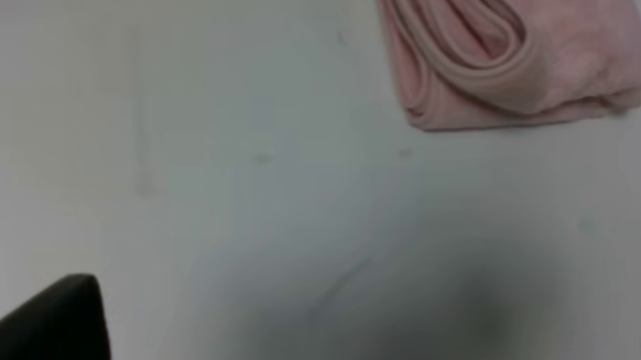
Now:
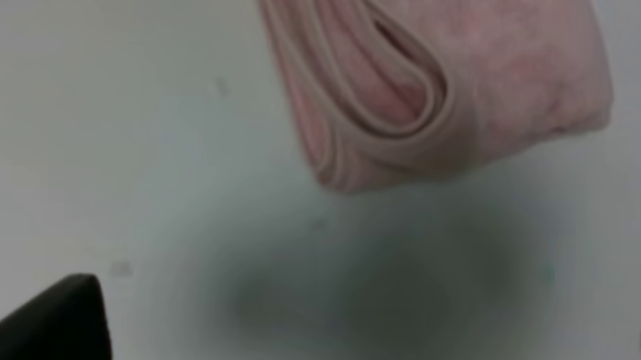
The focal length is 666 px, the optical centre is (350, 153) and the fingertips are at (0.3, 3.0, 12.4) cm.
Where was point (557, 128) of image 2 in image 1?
[604, 99]
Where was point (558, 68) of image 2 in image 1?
[609, 44]
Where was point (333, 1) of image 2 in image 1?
out of view
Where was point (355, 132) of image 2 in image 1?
[451, 65]
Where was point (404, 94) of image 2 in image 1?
[487, 44]
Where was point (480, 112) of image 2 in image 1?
[548, 61]
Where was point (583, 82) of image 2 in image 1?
[627, 59]
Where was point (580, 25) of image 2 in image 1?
[628, 17]
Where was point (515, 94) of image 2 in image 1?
[575, 58]
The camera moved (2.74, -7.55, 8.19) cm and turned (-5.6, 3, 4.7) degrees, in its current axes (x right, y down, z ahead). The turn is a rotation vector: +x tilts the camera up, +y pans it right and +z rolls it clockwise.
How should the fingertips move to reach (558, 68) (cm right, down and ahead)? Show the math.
Same point in image 1: (609, 44)
Lens distortion: small
Corrected for the turn = (609, 44) rotated by (5.6, -3, -4.7) degrees = (562, -41)
Disparity in y = -41 - 68 = -109 px
Pixels from centre = -41 - 153 = -194 px
Depth = (focal length · move down - pixels from centre · move ahead) / disparity = (666 · (-7.55) - (-194) · 8.19) / (-109) = (-5028.3 - (-1588.86)) / (-109) = -3439.44 / (-109) = 31.6 cm
Right of the camera = (x - centre x) · depth / focal length = (558 - 350) · 31.6 / 666 = 9.9 cm
Down from the camera = (y - centre y) · depth / focal length = (68 - 153) · 31.6 / 666 = -4.0 cm
From the fingertips = (right, down, depth) - fingertips = (9.9, -4.0, 31.6) - (0.3, 3.0, 12.4) = (9.6, -7.0, 19.2) cm
Between the fingers? no
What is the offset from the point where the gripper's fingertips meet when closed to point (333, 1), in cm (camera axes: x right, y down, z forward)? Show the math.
Same point in image 1: out of view, so can't triangulate
Estimated depth ≈ 27.9 cm
Right of the camera = (x - centre x) · depth / focal length = (333 - 350) · 27.9 / 666 = -0.7 cm
Down from the camera = (y - centre y) · depth / focal length = (1 - 153) · 27.9 / 666 = -6.4 cm
From the fingertips = (right, down, depth) - fingertips = (-0.7, -6.4, 27.9) - (0.3, 3.0, 12.4) = (-1.0, -9.4, 15.5) cm
Between the fingers? no
